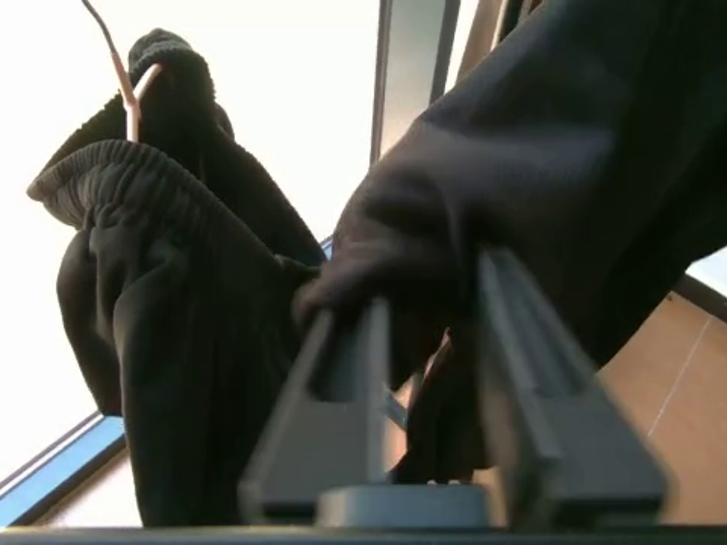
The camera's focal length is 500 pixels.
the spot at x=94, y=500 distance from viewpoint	1.2 m.
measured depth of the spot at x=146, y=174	0.2 m.
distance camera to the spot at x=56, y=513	1.2 m.
